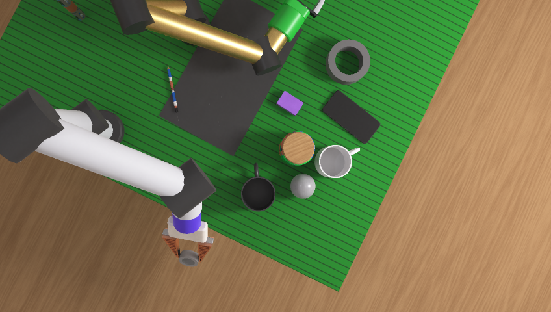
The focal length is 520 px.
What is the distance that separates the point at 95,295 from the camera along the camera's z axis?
79.98 inches

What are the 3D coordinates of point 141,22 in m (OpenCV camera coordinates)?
(-0.282, -0.281, 1.097)

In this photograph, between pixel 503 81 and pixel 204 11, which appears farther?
pixel 503 81

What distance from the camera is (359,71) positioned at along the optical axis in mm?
1395

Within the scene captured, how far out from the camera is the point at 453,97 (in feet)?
7.008

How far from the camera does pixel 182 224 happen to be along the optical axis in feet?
3.565

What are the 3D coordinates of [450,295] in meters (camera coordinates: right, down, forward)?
(0.710, 0.565, 2.114)

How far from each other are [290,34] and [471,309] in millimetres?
1441

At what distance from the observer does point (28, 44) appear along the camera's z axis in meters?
1.393

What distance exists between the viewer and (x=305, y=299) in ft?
6.821

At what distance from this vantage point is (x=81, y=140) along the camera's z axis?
2.832 ft

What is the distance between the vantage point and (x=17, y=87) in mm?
1388

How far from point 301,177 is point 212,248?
82.2 centimetres

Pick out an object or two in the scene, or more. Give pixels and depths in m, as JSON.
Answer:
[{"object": "phone", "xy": [351, 117], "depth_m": 1.431}, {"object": "mug", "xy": [258, 192], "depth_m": 1.415}, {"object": "ball", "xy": [303, 186], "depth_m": 1.359}]

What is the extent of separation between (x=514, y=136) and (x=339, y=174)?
1108mm

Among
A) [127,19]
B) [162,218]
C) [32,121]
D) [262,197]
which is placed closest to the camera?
[32,121]

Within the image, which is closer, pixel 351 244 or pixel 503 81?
pixel 351 244

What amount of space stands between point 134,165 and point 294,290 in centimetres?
130.3
